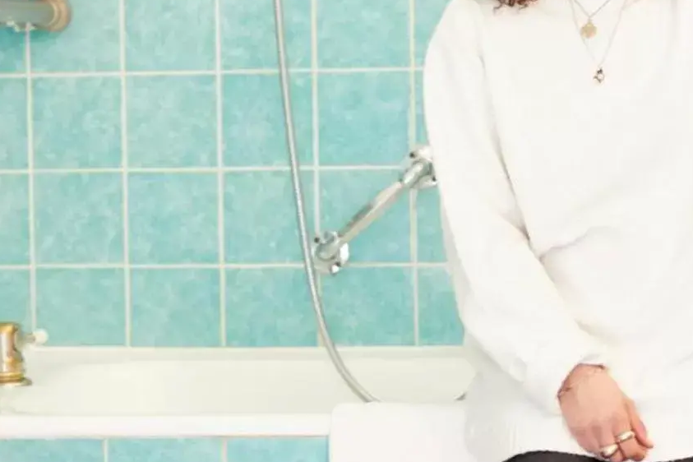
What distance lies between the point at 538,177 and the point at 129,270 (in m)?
1.13

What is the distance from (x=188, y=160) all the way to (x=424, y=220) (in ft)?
1.38

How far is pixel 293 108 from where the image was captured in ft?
9.05

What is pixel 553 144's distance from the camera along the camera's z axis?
1858 millimetres

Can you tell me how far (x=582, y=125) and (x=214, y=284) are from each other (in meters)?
1.10

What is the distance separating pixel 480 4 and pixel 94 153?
3.51 ft

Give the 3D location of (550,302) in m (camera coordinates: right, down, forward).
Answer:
(0.22, 0.08, 1.79)

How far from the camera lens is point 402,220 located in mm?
2758

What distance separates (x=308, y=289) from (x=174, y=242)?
26 cm

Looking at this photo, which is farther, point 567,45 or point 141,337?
point 141,337

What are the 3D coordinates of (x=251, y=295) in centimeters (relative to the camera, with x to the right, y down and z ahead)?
(-16, 11, 280)

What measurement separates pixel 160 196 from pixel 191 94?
0.19 metres

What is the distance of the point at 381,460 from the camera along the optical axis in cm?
207

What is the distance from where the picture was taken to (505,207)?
73.9 inches

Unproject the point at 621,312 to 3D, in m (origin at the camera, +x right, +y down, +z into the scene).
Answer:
(0.31, 0.09, 1.81)

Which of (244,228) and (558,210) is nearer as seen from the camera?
(558,210)

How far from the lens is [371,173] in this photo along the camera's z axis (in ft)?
9.07

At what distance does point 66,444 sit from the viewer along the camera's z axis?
212cm

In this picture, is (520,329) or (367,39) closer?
(520,329)

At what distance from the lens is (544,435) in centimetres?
179

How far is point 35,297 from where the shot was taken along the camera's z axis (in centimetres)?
283
